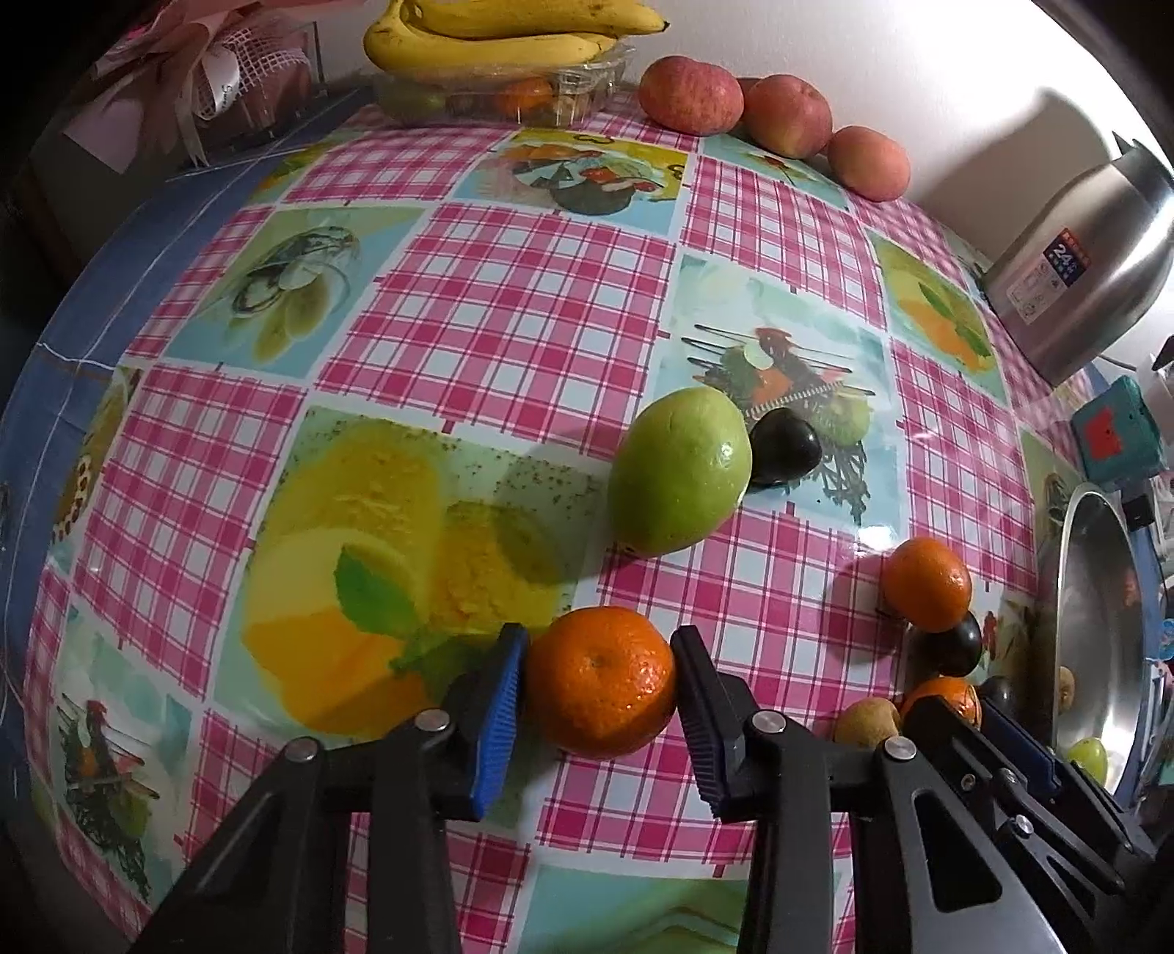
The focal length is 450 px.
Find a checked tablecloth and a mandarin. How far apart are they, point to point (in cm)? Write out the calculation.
Checked tablecloth: at (500, 323), depth ≈ 16.3 cm
Mandarin: at (600, 681), depth ≈ 9.6 cm
Difference across the image ≈ 11.9 cm
Depth difference = 16.3 - 9.6 = 6.7 cm
Total distance = √(difference across the image² + depth difference²) = √(11.9² + 6.7²) = 13.7 cm
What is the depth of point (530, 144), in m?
0.211
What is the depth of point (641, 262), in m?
0.182
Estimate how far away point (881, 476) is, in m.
0.164
